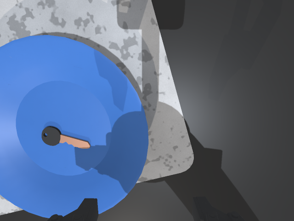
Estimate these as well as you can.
Question: How far away does the spot at x=239, y=48 sit from the point where this was shot? (Unit: millimetres) Return JSON.
Answer: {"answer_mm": 171}

Question: does the key near x=58, y=138 exceed 120 mm in distance from the camera
Return JSON.
Answer: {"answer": true}

Question: Along the viewing direction, how far away is the spot at x=158, y=214? (Unit: millimetres) Return JSON.
Answer: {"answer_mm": 210}

